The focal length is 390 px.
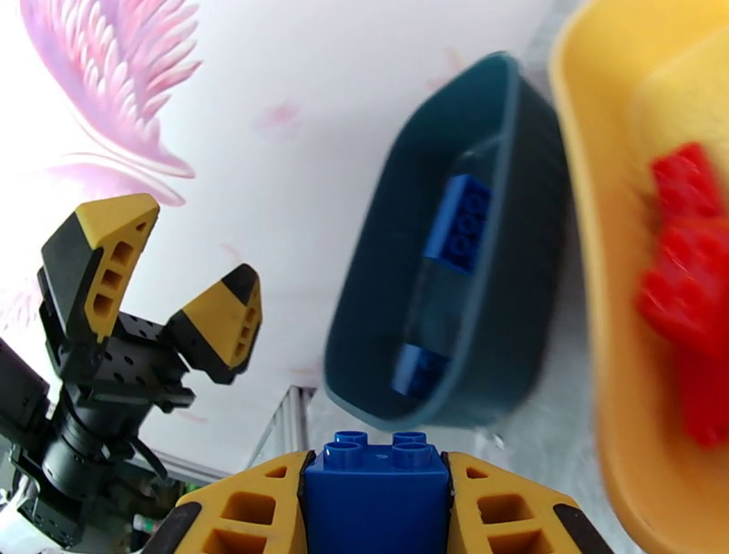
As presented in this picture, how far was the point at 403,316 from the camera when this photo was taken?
0.308 m

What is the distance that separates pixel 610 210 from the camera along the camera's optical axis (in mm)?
114

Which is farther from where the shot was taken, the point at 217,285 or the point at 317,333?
the point at 317,333

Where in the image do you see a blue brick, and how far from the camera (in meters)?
[376,504], 0.067 meters

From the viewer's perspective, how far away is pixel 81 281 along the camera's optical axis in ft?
0.375

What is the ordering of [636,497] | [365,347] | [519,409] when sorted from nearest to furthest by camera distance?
1. [636,497]
2. [519,409]
3. [365,347]

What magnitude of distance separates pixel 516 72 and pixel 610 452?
0.639 feet

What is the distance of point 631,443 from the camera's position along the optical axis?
0.076 meters

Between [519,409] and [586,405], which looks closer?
[586,405]

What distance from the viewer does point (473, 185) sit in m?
0.261

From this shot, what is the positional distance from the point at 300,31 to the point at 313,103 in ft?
0.277

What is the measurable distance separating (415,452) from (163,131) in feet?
1.375

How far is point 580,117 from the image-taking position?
0.133m

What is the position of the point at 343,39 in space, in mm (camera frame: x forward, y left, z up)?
(345, 32, 252)

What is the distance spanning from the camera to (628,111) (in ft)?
0.523

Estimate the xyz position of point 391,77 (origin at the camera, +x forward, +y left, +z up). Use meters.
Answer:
(0.373, -0.019, 0.217)

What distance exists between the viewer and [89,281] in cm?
11.9

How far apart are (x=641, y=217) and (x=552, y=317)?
0.080 meters
